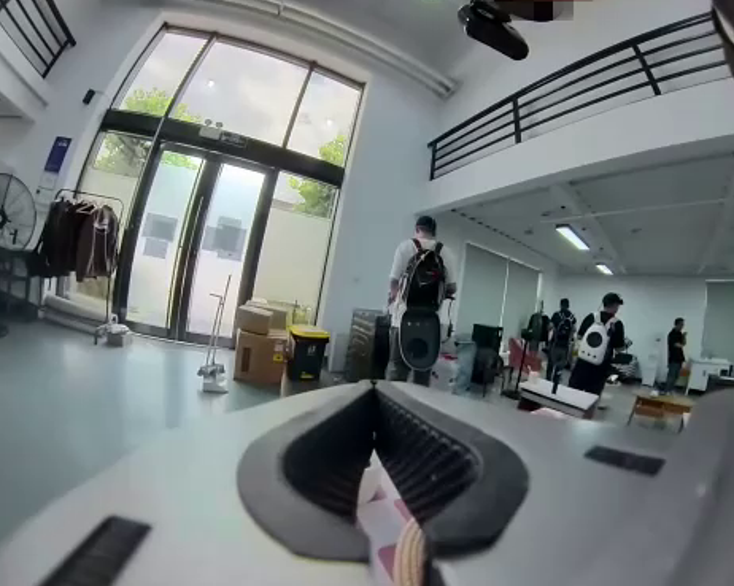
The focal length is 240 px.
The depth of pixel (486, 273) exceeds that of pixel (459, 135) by one hundred fifty-five centimetres.
